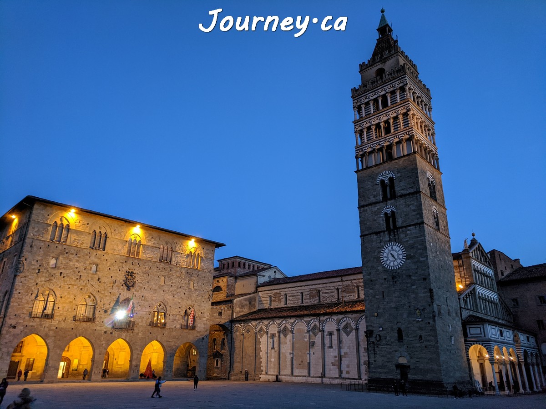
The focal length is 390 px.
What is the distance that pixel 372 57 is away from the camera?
37094 millimetres

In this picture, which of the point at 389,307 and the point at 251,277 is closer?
the point at 389,307

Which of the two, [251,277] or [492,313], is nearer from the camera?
[492,313]

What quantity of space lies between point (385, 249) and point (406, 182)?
17.8ft

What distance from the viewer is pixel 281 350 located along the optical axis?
120ft

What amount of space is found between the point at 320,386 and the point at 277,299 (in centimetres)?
1383

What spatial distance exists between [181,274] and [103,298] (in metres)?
8.01

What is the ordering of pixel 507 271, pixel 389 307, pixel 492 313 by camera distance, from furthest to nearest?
pixel 507 271 > pixel 492 313 > pixel 389 307

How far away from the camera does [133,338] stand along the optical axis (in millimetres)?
34594

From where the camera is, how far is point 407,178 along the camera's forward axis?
98.5 feet

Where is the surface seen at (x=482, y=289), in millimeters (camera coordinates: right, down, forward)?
(18425, 7462, 34250)

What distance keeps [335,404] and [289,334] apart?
18.9 meters

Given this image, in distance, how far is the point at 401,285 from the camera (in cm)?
2786

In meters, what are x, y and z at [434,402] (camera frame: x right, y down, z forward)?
(8.44, 10.34, 20.33)

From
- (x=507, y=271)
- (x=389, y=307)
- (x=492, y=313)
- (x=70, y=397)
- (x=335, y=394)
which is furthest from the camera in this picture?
(x=507, y=271)

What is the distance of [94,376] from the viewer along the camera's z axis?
3195 cm

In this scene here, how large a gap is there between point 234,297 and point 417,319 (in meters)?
22.7

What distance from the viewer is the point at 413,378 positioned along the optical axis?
25172 mm

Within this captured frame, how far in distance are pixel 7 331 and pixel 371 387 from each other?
2632 centimetres

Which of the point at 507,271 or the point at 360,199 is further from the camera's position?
the point at 507,271

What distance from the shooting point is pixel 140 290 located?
36062mm

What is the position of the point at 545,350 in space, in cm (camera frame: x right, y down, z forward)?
(2526, 1354, 3606)

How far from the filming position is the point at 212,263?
42.6 metres
